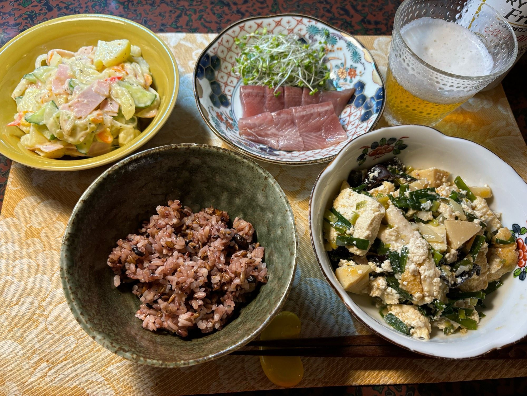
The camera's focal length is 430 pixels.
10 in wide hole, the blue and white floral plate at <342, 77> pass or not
Yes.
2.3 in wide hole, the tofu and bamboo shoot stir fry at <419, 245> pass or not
No.
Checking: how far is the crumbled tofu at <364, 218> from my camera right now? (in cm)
25.7 cm.
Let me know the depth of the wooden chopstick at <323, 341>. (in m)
0.278 m.
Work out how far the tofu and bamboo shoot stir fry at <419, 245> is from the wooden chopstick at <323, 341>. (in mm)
88 mm.
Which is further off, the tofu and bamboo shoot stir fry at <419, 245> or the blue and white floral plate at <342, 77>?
The blue and white floral plate.
